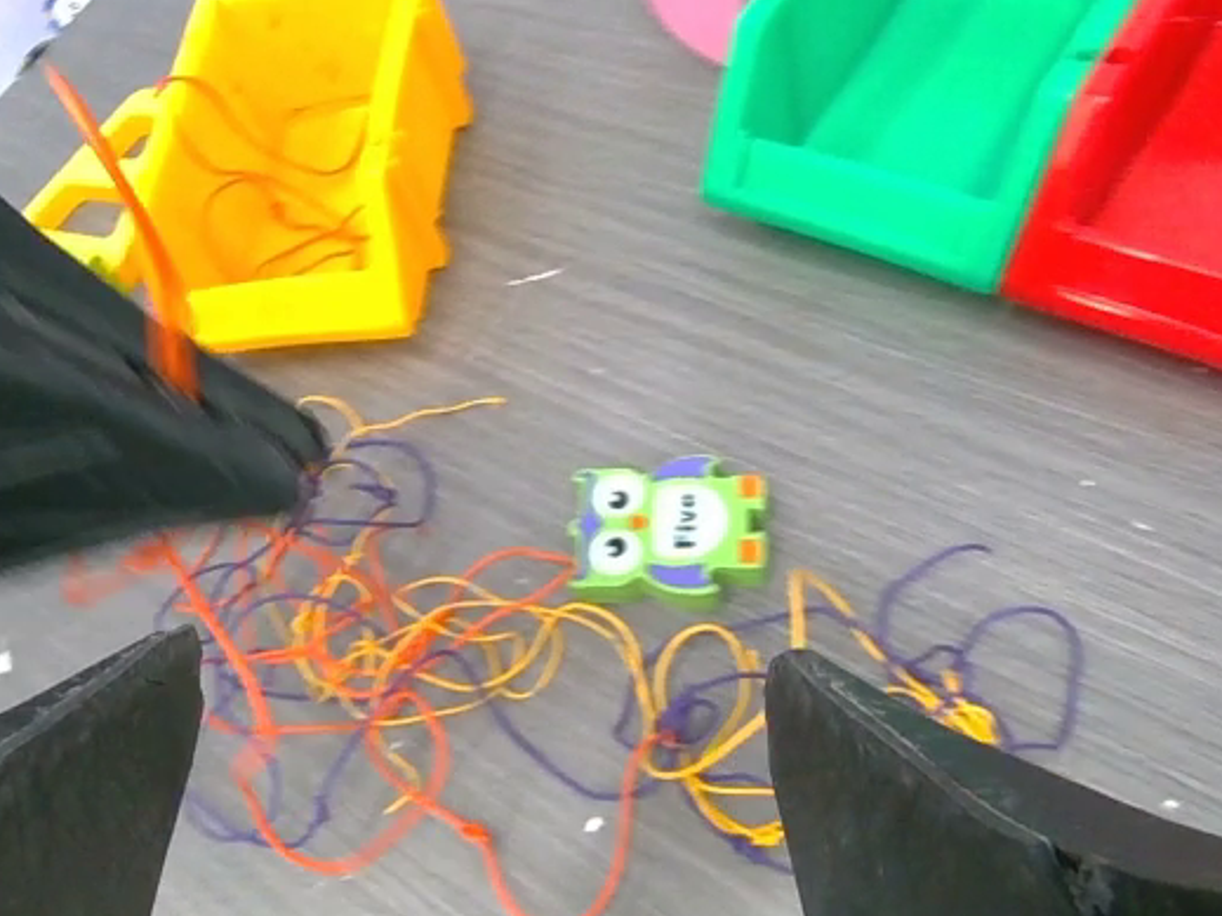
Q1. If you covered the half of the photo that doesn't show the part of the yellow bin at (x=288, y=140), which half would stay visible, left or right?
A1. left

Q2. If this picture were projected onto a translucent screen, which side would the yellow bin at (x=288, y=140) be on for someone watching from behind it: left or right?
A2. right

